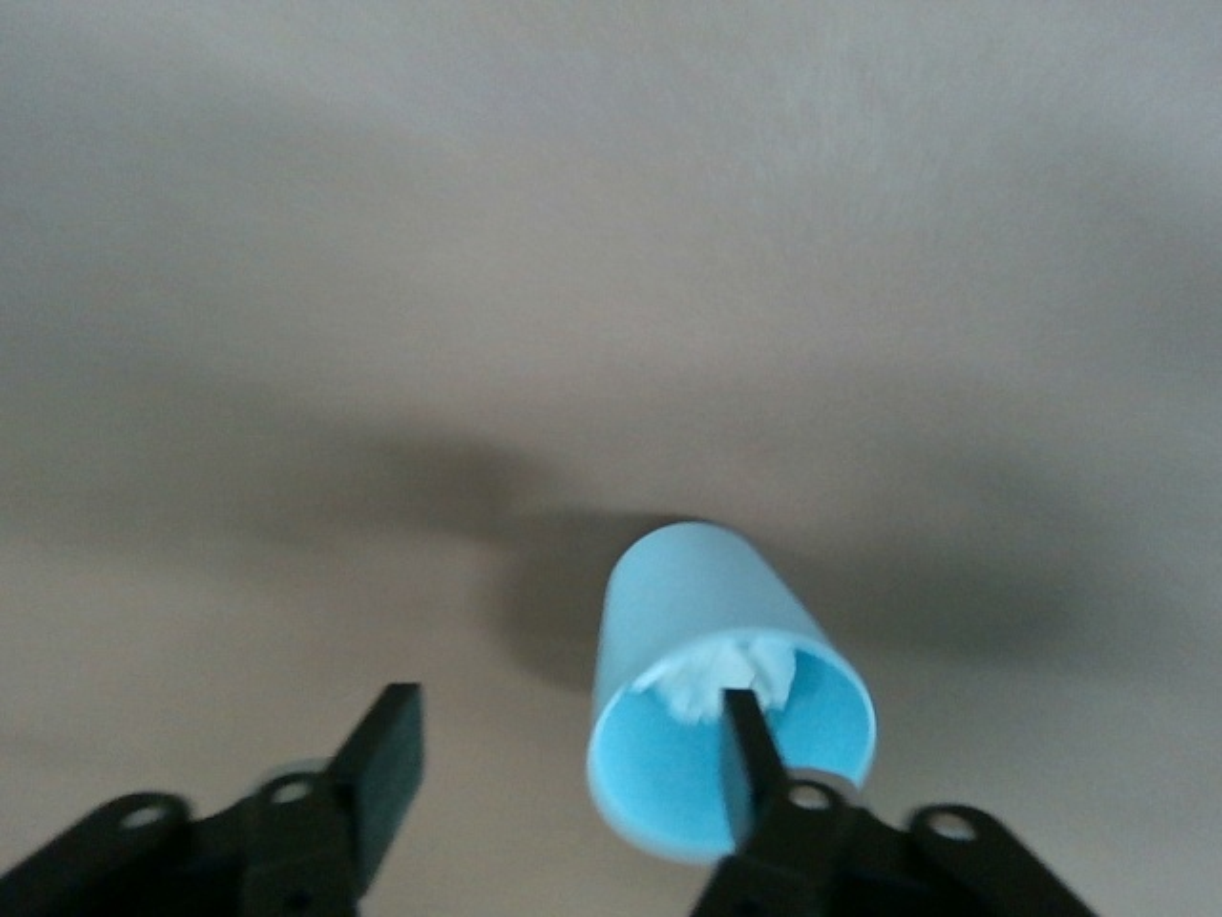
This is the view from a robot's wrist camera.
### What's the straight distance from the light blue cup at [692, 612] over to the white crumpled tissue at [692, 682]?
0.028 metres

